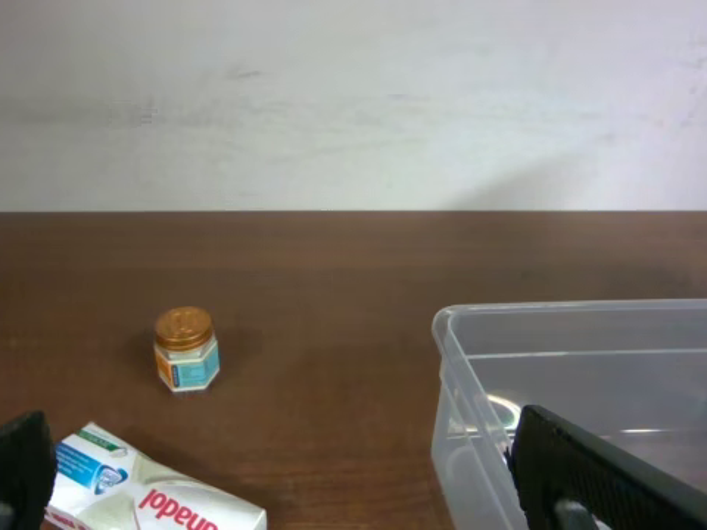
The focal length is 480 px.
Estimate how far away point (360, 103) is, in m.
0.568
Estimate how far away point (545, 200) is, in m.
0.629
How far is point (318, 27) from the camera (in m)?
0.528
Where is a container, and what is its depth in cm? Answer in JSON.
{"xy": [641, 367], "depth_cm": 28.9}
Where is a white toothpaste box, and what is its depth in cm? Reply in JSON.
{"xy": [120, 492], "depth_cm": 23.9}
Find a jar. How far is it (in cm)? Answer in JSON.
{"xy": [186, 340], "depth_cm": 32.4}
